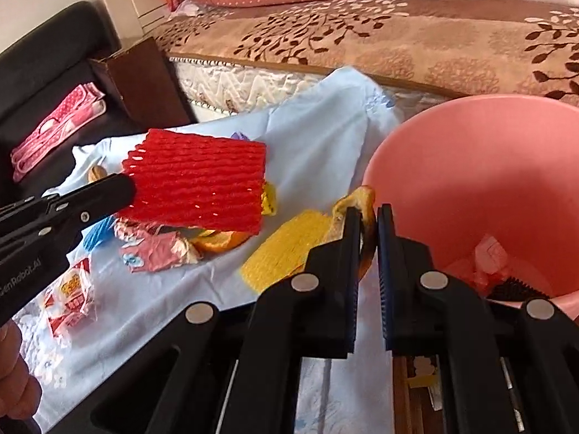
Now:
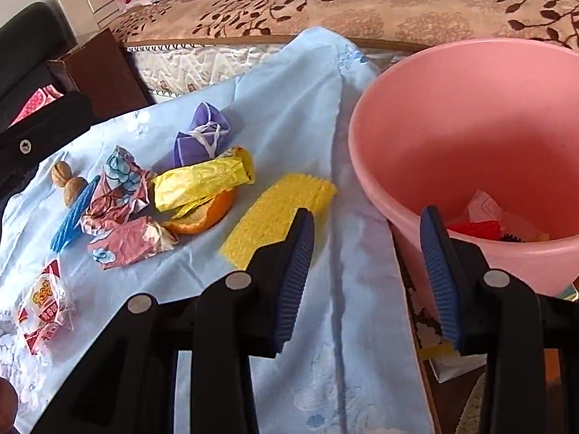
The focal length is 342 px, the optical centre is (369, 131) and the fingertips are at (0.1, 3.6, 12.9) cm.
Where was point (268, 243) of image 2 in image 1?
[281, 271]
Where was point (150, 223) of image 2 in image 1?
[179, 238]
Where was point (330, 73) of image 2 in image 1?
[357, 115]
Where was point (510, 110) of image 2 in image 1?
[523, 165]
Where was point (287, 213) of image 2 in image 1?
[301, 247]
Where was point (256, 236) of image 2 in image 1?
[272, 263]
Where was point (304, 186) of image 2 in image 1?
[319, 224]
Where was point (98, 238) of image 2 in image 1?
[130, 244]
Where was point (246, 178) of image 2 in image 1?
[268, 210]
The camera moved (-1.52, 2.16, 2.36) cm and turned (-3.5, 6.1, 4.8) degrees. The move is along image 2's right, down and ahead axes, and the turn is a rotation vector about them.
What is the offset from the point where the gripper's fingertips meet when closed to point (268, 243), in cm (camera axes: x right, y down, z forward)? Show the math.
In image 1: (281, 271)
Lens distortion: too large to triangulate
Estimated depth: about 19.1 cm
Right of the camera: about -6.1 cm
Down from the camera: about 6.7 cm
Offset = (right, down, depth) - fingertips = (-6.1, 6.7, 19.1) - (0.1, 3.6, 12.9) = (-6.2, 3.1, 6.2) cm
Between the fingers? no
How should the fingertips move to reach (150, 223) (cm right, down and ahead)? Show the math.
In image 1: (179, 238)
Lens distortion: too large to triangulate
Estimated depth: about 21.2 cm
Right of the camera: about -16.5 cm
Down from the camera: about 6.9 cm
Offset = (right, down, depth) - fingertips = (-16.5, 6.9, 21.2) - (0.1, 3.6, 12.9) = (-16.6, 3.3, 8.3) cm
Between the fingers? no
